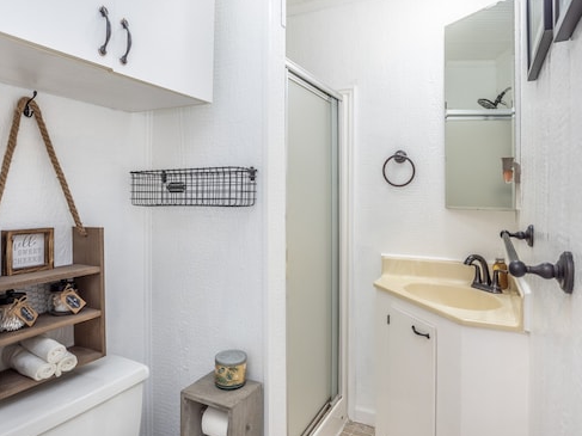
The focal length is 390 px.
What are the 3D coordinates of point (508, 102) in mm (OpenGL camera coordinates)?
(964, 513, -1717)

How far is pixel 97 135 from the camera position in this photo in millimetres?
1348

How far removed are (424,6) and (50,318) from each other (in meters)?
2.13

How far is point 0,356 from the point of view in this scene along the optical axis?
111cm

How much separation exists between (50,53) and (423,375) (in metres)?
1.57

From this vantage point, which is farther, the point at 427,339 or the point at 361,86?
the point at 361,86

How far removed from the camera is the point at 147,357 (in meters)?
1.47

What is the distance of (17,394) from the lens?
106 cm

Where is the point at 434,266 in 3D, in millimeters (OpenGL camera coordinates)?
(738, -252, -1984)

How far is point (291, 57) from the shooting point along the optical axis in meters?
2.39

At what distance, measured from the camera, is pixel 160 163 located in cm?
144

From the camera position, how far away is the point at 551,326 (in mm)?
728

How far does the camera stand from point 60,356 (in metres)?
1.08

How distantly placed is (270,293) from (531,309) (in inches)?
31.0

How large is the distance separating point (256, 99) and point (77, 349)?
3.17ft

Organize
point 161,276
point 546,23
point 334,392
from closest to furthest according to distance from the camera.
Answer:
point 546,23, point 161,276, point 334,392

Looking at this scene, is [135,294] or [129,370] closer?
[129,370]

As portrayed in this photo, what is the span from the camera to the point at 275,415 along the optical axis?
50.2 inches

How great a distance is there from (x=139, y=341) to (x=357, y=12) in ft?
6.47

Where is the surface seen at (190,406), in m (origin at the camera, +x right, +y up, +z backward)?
(-0.30, -0.57, -1.18)

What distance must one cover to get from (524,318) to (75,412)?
4.37 ft

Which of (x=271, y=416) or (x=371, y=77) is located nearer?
(x=271, y=416)

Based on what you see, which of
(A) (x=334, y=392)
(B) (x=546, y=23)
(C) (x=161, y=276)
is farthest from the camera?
(A) (x=334, y=392)
